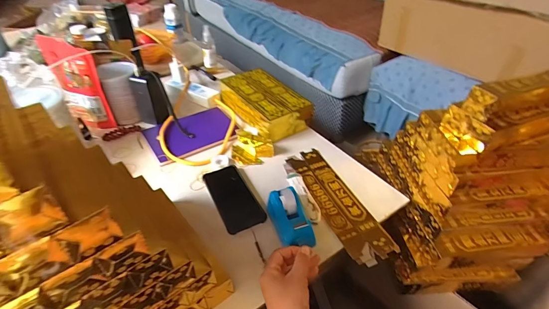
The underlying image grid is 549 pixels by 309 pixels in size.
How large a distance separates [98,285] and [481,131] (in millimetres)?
547

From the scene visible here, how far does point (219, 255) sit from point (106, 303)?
8.83 inches

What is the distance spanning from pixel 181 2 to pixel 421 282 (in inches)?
102.17

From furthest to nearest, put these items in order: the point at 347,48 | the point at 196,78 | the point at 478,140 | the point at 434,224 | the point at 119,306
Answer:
the point at 347,48 > the point at 196,78 > the point at 434,224 > the point at 478,140 > the point at 119,306

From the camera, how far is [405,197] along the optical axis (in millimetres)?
636

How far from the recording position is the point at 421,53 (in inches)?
50.25

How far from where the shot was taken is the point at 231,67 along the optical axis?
7.245 ft

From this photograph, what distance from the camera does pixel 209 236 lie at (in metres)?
0.556

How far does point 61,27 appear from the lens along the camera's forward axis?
1.285 m

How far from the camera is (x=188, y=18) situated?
8.417 feet

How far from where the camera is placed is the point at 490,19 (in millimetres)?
1006

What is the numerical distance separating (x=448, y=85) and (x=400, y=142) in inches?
24.85

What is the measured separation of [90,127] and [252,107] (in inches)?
16.23

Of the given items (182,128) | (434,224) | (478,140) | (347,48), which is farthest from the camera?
(347,48)

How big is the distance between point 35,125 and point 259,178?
1.309 feet

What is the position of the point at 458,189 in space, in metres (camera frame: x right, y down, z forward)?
(0.314, 0.060, 0.539)

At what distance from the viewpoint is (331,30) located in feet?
5.176

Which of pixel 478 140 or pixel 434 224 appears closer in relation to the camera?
pixel 478 140

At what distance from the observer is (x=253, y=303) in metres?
0.465

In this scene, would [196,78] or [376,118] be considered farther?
[376,118]

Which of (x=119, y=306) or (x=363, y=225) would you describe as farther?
(x=363, y=225)

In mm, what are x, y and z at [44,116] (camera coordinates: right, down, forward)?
(-287, -47, 394)

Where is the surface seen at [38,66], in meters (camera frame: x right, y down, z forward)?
(-0.573, -0.213, 0.766)
